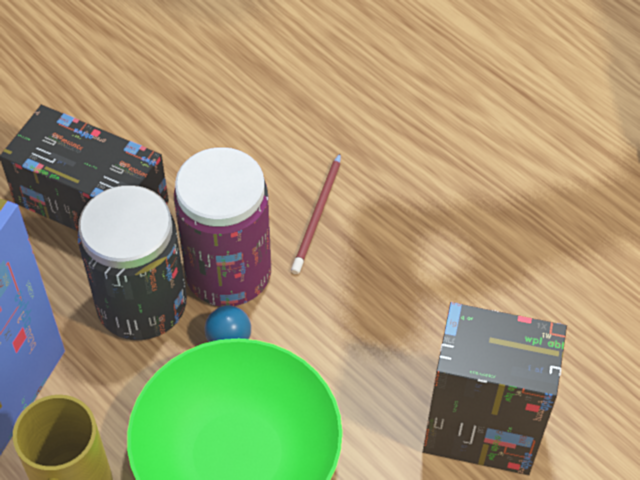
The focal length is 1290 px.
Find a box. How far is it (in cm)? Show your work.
Position in the image: (74, 165)
Endpoints: (64, 225), (104, 130)
Apparent span = sqrt((104 - 64)**2 + (225 - 130)**2) = 103 px
Physical span ~ 10.3 cm
Distance = focal length * physical span / apparent span = 1290 * 10.3 / 103 = 129.0 cm
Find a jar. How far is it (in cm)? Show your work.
Position in the image: (223, 226)
Endpoints: (178, 229), (269, 224)
Apparent span = sqrt((269 - 178)**2 + (229 - 224)**2) = 91 px
Physical span ~ 8.0 cm
Distance = focal length * physical span / apparent span = 1290 * 8.0 / 91 = 113.4 cm
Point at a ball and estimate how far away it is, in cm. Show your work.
Position in the image: (227, 324)
Endpoints: (205, 325), (249, 320)
Apparent span = sqrt((249 - 205)**2 + (325 - 320)**2) = 44 px
Physical span ~ 4.0 cm
Distance = focal length * physical span / apparent span = 1290 * 4.0 / 44 = 117.3 cm
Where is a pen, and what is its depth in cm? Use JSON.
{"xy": [316, 216], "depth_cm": 126.2}
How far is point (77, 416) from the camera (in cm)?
106.6
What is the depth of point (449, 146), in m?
1.32
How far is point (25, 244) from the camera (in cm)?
102.9
